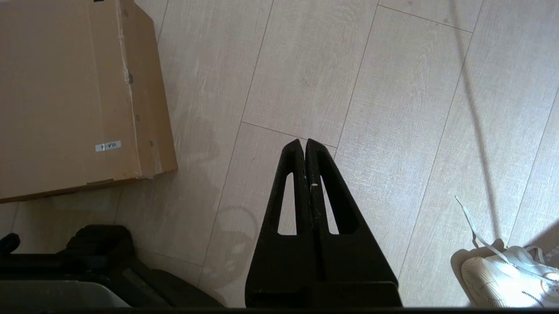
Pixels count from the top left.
### what is distance of the white sneaker near (507, 275) to the camera
Report lengths in centimeters.
50.3

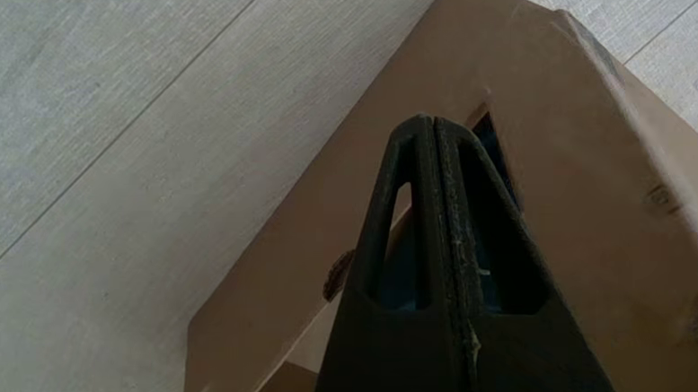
### what is distance of the spot at pixel (671, 8) to the camera
Report lengths in centimeters.
37.4

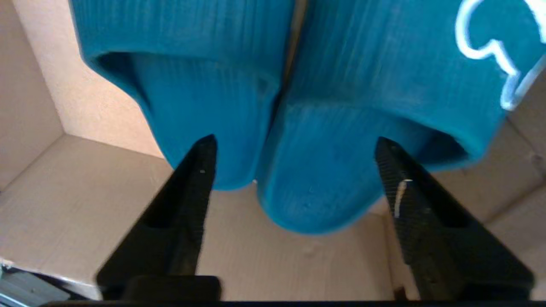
### what is distance of the box floor near (265, 264) to the camera
Report lengths in centimeters.
21.6

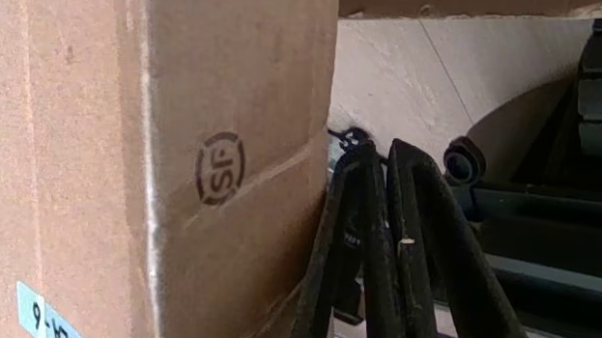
### what is distance of the spot at pixel (586, 266) to the camera
Report lengths in centimeters.
28.9

